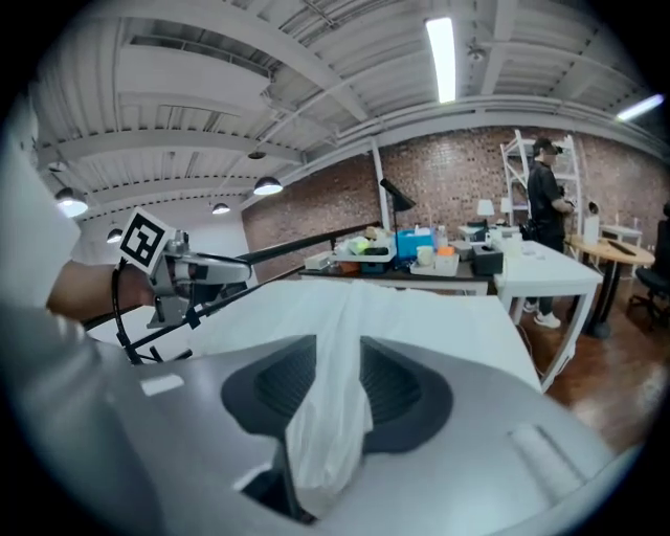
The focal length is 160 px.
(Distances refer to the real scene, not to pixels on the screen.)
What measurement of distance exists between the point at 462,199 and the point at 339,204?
233.3 centimetres

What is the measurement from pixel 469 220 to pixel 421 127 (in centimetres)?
175.4

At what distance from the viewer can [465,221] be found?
2094mm

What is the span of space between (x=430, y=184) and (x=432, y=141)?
29.65 inches

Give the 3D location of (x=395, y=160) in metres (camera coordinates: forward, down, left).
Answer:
(2.444, -1.783, -1.041)

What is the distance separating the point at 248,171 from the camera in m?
3.65

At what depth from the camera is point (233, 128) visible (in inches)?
72.14

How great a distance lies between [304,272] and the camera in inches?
45.57

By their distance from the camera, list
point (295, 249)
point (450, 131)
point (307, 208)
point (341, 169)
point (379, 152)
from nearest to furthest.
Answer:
point (295, 249) → point (450, 131) → point (379, 152) → point (341, 169) → point (307, 208)

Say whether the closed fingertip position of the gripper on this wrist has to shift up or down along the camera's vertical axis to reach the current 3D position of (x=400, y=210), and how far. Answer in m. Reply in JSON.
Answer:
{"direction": "up", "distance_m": 0.337}

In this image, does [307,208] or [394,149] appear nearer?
[394,149]

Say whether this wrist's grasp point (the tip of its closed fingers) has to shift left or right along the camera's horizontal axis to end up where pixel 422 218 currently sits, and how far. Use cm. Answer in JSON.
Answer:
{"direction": "right", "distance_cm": 148.3}

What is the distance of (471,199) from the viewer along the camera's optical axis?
1.95 meters

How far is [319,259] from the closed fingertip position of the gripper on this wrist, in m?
1.05

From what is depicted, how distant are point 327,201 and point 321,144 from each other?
4.502 ft

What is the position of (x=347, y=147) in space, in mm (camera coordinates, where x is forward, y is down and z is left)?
(2684, -2215, -200)

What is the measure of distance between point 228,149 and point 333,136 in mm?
1849

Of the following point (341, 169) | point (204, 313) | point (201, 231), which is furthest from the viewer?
point (201, 231)

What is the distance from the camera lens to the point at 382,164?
2589 millimetres

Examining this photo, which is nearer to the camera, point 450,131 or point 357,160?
point 450,131

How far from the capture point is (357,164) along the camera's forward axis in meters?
2.84

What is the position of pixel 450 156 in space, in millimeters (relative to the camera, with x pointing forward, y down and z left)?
(1937, -1682, -1837)

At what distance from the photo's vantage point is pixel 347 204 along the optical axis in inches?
126.78

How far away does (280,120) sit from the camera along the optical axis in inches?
66.73

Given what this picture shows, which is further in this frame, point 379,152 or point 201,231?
point 201,231

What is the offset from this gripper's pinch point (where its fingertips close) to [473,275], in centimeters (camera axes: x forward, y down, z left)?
(46.6, 1.5, -61.8)

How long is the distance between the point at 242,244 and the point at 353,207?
4926 millimetres
